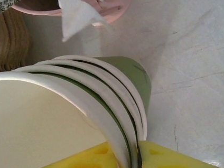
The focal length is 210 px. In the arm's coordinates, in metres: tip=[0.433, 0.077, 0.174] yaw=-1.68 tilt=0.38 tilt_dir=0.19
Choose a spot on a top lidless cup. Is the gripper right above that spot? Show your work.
Top lidless cup: pixel (22, 124)
Spot straight below the gripper: (129, 150)
Gap right in the picture ≈ -0.071 m
Gap up in the picture ≈ -0.001 m
Picture right, in the arm's axes = (cos(yaw), sin(yaw)) = (cos(-1.68), sin(-1.68)) = (-0.109, -0.994)
Picture up, in the arm's axes = (-sin(yaw), cos(yaw)) = (0.994, -0.109)
Move = gap right * picture right + gap up * picture up = -0.071 * (-0.109, -0.994) + (-0.001) * (0.994, -0.109) = (0.007, 0.071) m
Target = tip + move = (0.433, 0.077) + (0.007, 0.071) = (0.440, 0.148) m
Length of the move = sqrt(0.007^2 + 0.071^2) = 0.071 m
Lined up (within 0.02 m)? 0.071 >= 0.02, so no
